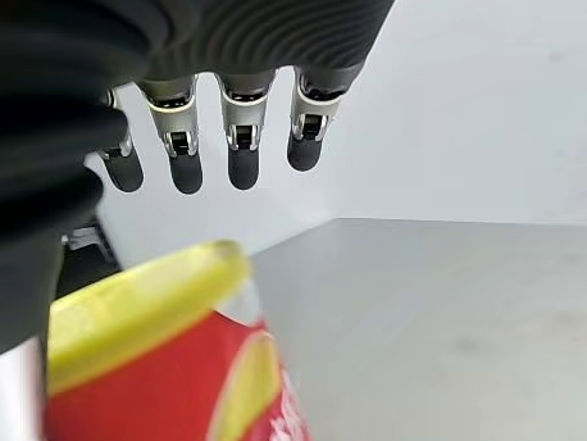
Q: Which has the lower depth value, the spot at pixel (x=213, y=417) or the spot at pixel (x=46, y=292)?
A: the spot at pixel (x=46, y=292)
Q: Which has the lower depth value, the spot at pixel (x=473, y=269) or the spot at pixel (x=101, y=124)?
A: the spot at pixel (x=101, y=124)
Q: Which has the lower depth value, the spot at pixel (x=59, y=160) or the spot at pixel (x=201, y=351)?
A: the spot at pixel (x=59, y=160)
